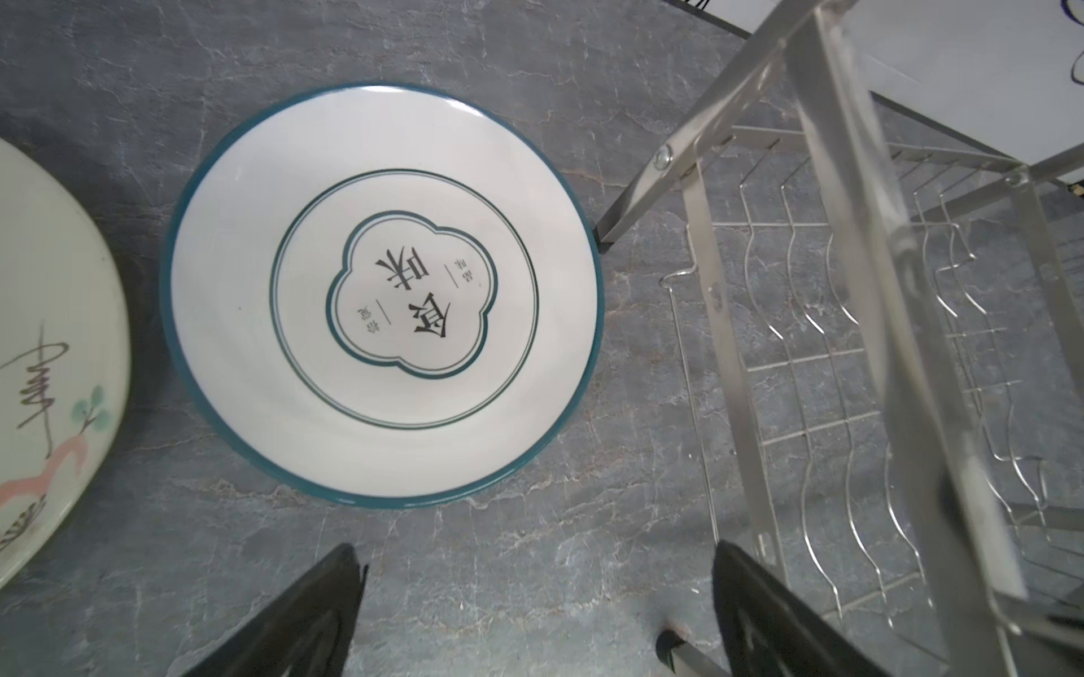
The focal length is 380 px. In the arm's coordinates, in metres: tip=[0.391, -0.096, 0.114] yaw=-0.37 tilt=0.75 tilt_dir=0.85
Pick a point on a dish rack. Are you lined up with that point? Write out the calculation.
Dish rack: at (878, 306)
Going straight down, the gripper lands at: (470, 497)
Error right in the picture ≈ 0.079 m
Error up in the picture ≈ 0.057 m
Picture right, in the arm's axes = (cos(yaw), sin(yaw)) = (cos(-0.37), sin(-0.37)) = (0.932, -0.362)
Picture up, in the arm's axes = (-sin(yaw), cos(yaw)) = (0.362, 0.932)
Move = error right × picture right + error up × picture up = 0.079 × (0.932, -0.362) + 0.057 × (0.362, 0.932) = (0.094, 0.025) m
New position = tip + move = (0.391, -0.096) + (0.094, 0.025) = (0.485, -0.071) m
Distance to move = √(0.094² + 0.025²) = 0.097 m
Lined up (within 0.02 m)? 0.097 ≥ 0.02, so no
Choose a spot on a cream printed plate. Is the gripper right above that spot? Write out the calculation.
Cream printed plate: at (381, 280)
Going straight down, the gripper lands at: (470, 497)
Error right in the picture ≈ -0.051 m
Error up in the picture ≈ 0.103 m
Picture right, in the arm's axes = (cos(yaw), sin(yaw)) = (cos(-0.37), sin(-0.37)) = (0.932, -0.362)
Picture up, in the arm's axes = (-sin(yaw), cos(yaw)) = (0.362, 0.932)
Move = error right × picture right + error up × picture up = -0.051 × (0.932, -0.362) + 0.103 × (0.362, 0.932) = (-0.010, 0.114) m
New position = tip + move = (0.391, -0.096) + (-0.010, 0.114) = (0.381, 0.018) m
Distance to move = √((-0.010)² + 0.114²) = 0.114 m
Lined up (within 0.02 m)? 0.114 ≥ 0.02, so no
